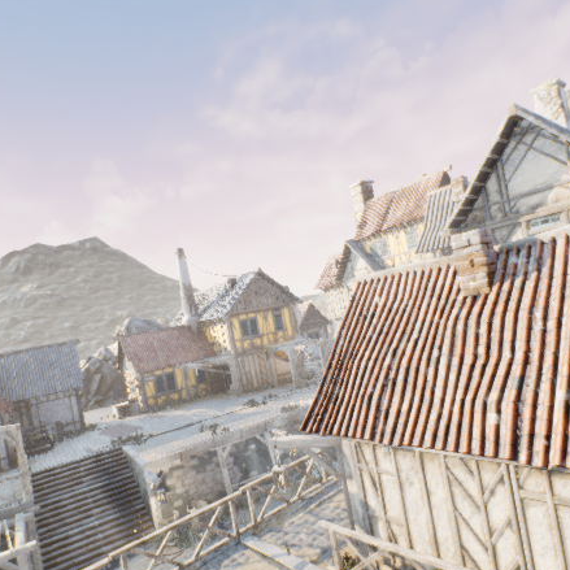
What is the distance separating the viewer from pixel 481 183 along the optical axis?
14041mm

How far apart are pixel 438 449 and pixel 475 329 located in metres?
2.30

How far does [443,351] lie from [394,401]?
1283mm

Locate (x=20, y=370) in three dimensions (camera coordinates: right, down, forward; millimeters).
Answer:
(-17245, 5605, 24735)

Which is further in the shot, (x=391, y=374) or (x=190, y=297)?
(x=190, y=297)

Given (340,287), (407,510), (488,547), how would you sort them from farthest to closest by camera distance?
(340,287) → (407,510) → (488,547)

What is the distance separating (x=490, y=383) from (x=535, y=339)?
3.22ft

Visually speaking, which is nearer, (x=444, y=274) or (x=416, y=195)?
(x=444, y=274)

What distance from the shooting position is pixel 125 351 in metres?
29.4

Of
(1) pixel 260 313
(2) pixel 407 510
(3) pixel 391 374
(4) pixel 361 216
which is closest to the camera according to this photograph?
(2) pixel 407 510

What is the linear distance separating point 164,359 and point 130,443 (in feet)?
33.7

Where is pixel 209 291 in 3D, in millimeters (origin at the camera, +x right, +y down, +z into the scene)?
(-7089, 742, 37692)

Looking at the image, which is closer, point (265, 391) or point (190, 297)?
point (265, 391)

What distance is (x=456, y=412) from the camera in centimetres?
688

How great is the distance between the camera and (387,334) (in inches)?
358

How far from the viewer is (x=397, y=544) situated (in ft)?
24.4

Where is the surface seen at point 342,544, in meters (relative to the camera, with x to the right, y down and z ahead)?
(1.28, 6.00, 9.33)

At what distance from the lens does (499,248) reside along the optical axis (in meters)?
8.74

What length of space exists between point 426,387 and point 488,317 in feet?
5.39

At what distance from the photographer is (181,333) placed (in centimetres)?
3282

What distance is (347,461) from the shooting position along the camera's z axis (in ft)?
26.5

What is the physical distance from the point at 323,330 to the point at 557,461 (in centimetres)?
4314

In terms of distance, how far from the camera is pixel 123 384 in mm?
35811
